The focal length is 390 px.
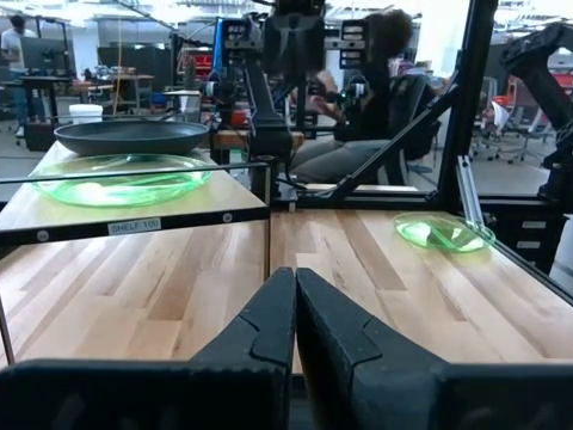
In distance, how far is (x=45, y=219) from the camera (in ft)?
0.87

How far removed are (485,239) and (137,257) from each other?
21.35 inches

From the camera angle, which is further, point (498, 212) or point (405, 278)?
point (498, 212)

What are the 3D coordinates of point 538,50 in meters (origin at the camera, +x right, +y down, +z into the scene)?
(0.490, -0.319, 0.778)

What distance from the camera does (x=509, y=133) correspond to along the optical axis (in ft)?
16.20

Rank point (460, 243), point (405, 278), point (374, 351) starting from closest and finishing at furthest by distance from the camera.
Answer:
point (374, 351) → point (405, 278) → point (460, 243)

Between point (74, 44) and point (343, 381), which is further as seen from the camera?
point (74, 44)

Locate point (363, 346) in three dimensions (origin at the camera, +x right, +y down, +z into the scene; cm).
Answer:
(1.2, 2.1, 6.3)

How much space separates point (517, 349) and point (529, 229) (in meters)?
0.48

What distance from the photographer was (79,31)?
4.18m

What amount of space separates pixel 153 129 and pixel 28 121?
4923 mm

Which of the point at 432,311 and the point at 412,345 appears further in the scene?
the point at 432,311

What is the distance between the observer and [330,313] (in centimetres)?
7.6

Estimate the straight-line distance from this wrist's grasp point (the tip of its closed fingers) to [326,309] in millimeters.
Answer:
33

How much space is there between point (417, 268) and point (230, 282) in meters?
0.26

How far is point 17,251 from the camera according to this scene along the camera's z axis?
53.5cm

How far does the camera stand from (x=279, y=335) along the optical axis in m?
0.07

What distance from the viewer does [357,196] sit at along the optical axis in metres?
0.78

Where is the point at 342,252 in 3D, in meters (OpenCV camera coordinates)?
(0.082, 0.056, 0.584)

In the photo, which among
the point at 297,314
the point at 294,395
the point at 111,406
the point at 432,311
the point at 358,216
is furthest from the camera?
the point at 358,216

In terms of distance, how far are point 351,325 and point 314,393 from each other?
21 millimetres

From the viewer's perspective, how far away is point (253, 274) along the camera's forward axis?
0.51 m

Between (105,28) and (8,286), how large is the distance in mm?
4698

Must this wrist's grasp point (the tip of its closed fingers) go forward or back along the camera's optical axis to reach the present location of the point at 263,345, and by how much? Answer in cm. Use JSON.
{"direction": "back", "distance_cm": 4.7}

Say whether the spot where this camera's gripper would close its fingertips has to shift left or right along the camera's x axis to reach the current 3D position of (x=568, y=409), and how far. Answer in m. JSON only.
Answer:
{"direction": "right", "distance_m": 0.023}

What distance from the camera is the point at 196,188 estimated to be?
35.1 cm

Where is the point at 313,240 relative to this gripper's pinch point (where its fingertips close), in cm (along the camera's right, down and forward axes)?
(3.8, 2.1, 50.9)
